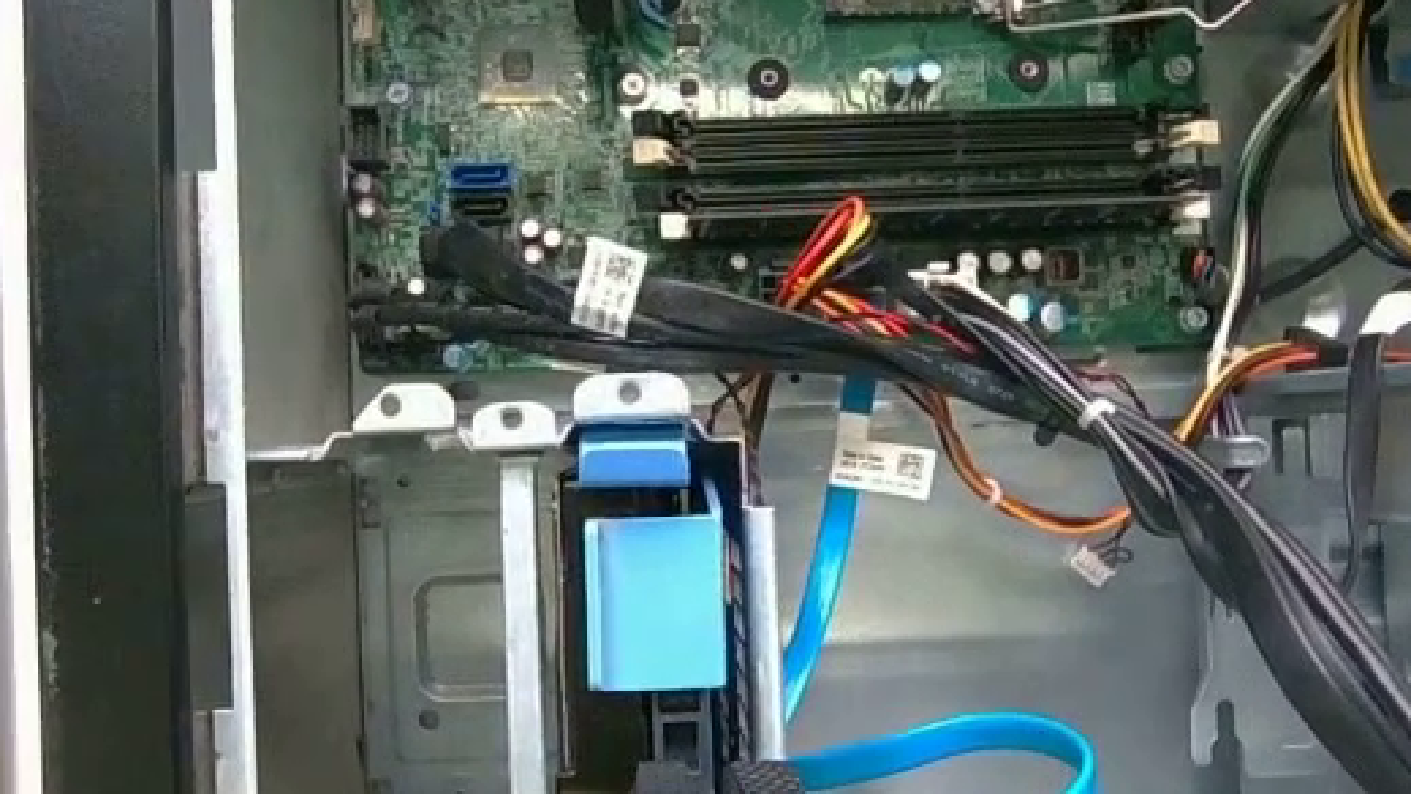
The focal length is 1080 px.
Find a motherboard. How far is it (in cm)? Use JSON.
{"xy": [675, 4], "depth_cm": 30.4}
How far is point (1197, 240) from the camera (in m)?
0.308
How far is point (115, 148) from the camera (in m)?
0.147
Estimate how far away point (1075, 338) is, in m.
0.306
